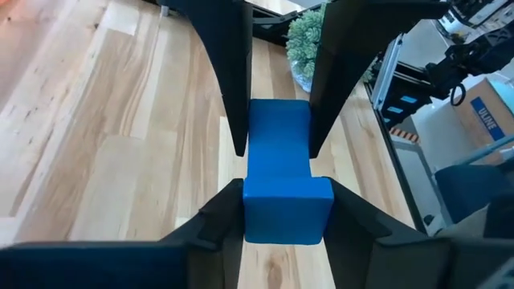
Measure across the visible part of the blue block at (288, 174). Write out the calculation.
Real span: about 5.6 cm
Edge pixels: (286, 243), (291, 101)
Span in the image = sqrt((291 - 286)^2 + (243 - 101)^2) = 142 px
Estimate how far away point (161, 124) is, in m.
0.319
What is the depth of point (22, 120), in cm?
25.9
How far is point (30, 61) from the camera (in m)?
0.294
